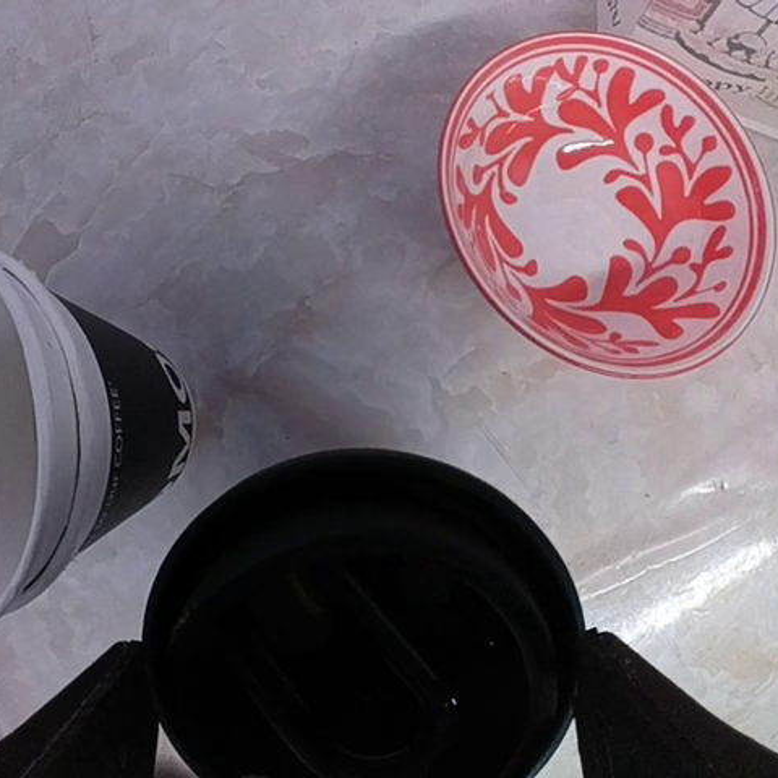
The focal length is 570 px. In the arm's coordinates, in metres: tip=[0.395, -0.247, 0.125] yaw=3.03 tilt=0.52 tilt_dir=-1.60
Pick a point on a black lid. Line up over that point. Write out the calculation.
Black lid: pixel (363, 615)
Going straight down, the gripper lands at: (363, 673)
Offset right in the picture ≈ 0.001 m
Offset up in the picture ≈ 0.012 m
Picture right, in the arm's axes = (cos(yaw), sin(yaw)) = (cos(3.03), sin(3.03)) = (-0.994, 0.111)
Picture up, in the arm's axes = (-sin(yaw), cos(yaw)) = (-0.111, -0.994)
Move = offset right × picture right + offset up × picture up = 0.001 × (-0.994, 0.111) + 0.012 × (-0.111, -0.994) = (-0.002, -0.012) m
Target = tip + move = (0.395, -0.247) + (-0.002, -0.012) = (0.393, -0.259) m
Distance to move = √((-0.002)² + (-0.012)²) = 0.012 m
Lined up already (within 0.02 m)? 0.012 < 0.02, so yes
